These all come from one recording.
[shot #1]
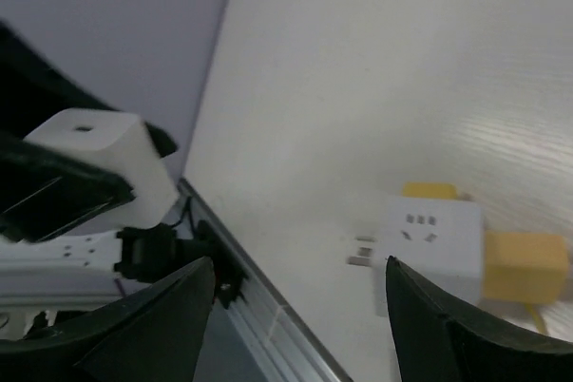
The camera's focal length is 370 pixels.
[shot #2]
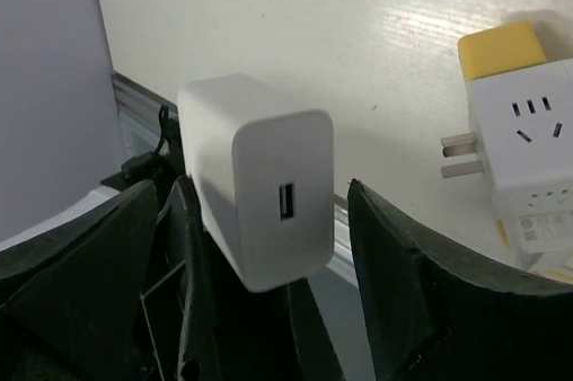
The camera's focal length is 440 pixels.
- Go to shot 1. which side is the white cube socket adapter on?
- left
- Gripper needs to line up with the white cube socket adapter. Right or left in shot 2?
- right
